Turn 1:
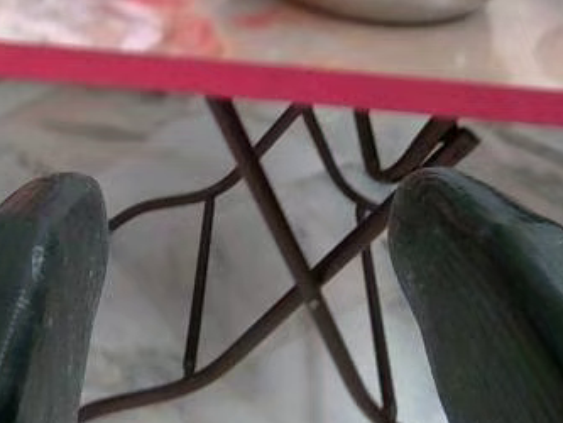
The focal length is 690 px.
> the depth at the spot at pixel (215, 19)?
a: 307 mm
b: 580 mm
a
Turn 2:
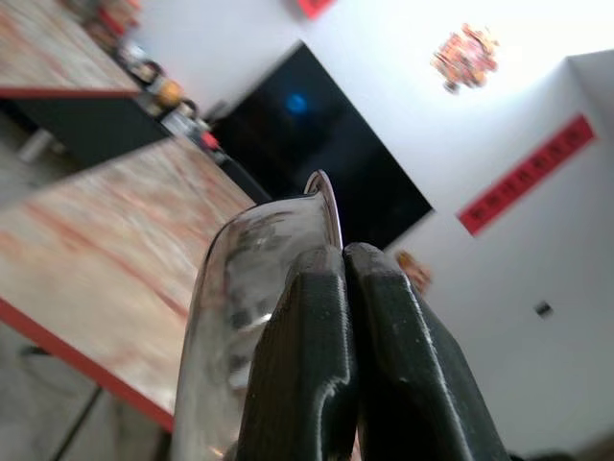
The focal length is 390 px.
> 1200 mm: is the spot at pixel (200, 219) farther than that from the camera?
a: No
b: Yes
a
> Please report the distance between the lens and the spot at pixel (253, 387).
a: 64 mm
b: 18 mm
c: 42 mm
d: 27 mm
a
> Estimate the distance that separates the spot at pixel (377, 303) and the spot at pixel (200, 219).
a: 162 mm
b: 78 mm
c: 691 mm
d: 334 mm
c
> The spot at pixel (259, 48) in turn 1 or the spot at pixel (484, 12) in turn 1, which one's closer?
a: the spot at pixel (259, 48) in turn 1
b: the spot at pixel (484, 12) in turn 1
a
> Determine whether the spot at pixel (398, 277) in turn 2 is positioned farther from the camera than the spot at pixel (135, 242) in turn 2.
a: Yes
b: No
b
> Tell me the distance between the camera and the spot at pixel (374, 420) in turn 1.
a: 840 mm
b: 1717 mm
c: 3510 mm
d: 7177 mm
a
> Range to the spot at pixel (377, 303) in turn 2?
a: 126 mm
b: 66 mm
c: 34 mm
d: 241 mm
b
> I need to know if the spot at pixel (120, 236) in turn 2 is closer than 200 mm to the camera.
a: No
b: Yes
a
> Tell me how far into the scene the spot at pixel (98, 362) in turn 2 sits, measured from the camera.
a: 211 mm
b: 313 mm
b
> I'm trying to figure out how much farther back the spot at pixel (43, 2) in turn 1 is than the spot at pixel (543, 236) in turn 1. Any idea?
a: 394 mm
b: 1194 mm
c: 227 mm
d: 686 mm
c
